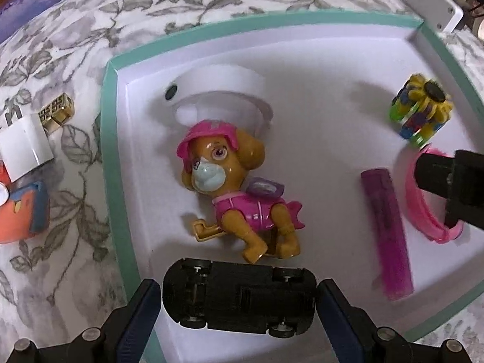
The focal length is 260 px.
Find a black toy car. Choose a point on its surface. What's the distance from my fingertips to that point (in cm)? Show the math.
Where the fingertips would meet: pixel (236, 283), depth ~ 13.1 cm
Black toy car: pixel (239, 305), depth ~ 10.8 cm
Ahead = object depth - fingertip depth = 10.8 - 13.1 = -2.3 cm
Right of the fingertips ~ 0.2 cm
Down from the fingertips ~ 0.4 cm
Total distance = sqrt(ahead**2 + right**2 + down**2) = sqrt((-2.3)**2 + 0.2**2 + 0.4**2) = 2.3 cm
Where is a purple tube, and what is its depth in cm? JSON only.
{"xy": [388, 234], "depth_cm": 13.4}
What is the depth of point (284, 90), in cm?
16.3
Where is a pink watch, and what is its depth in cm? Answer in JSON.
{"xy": [417, 205], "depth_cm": 13.1}
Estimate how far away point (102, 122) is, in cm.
13.7
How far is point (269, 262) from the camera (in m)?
0.142
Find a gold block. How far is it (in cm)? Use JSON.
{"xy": [57, 111], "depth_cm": 16.0}
